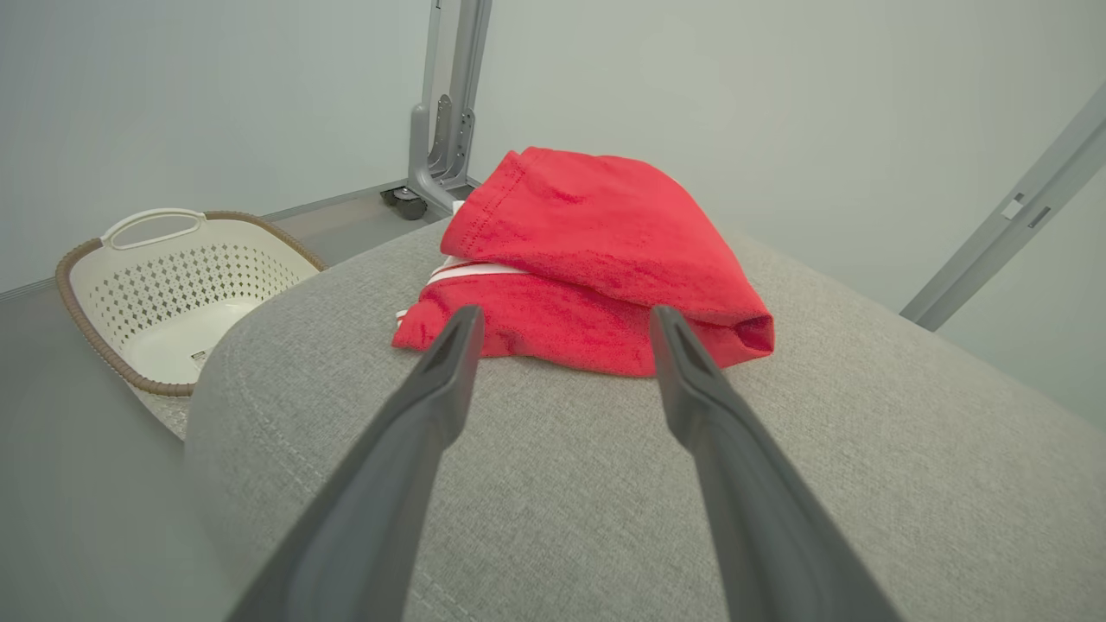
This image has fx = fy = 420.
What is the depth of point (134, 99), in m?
0.51
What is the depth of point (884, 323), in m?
0.41
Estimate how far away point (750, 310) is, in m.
0.23
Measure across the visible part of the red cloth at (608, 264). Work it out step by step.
Physical size ≈ 17.7 cm
Edge pixels: (441, 244), (747, 281)
Apparent size = √((747 − 441)² + (281 − 244)²) = 308 px
